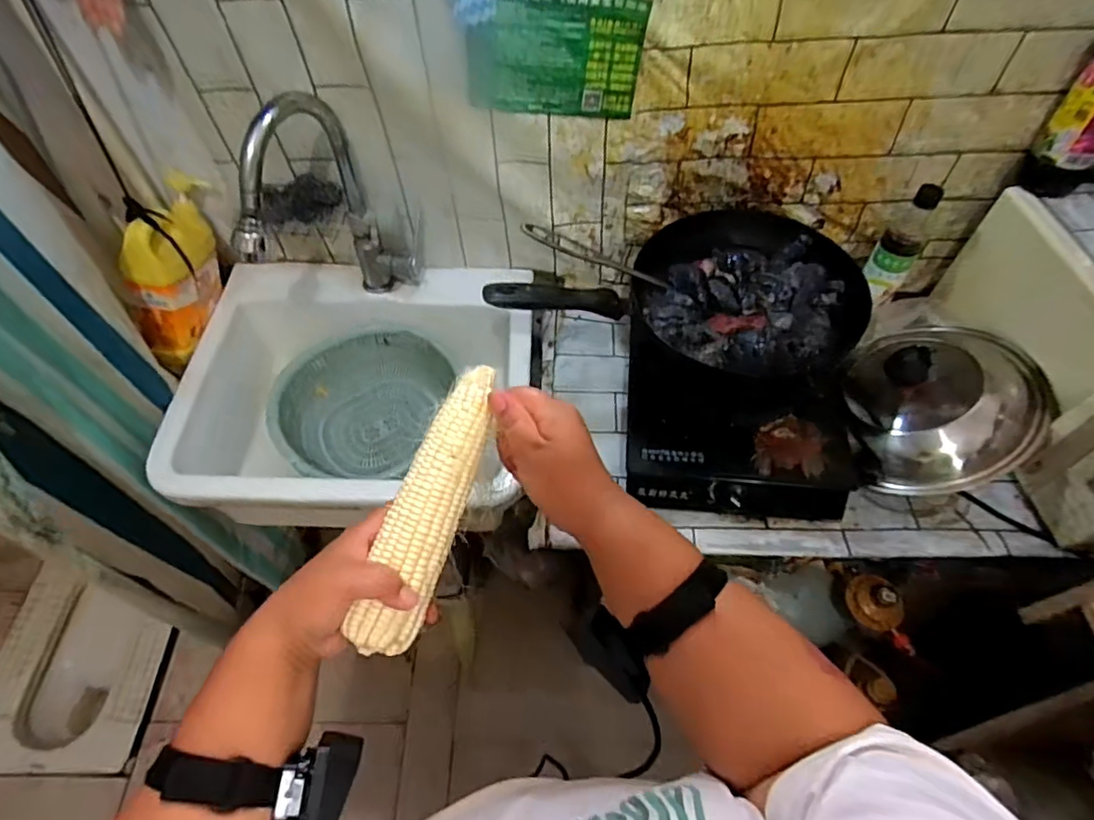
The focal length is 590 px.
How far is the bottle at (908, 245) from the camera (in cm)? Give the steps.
Opposite edges: (943, 188), (872, 304)
True size ≈ 20.0 cm
Size in pixels = √((943 - 872)² + (304 - 188)²) = 136 px
Distance from the camera = focal length · true size / size in pixels = 590 · 20.0 / 136 = 86.8 cm
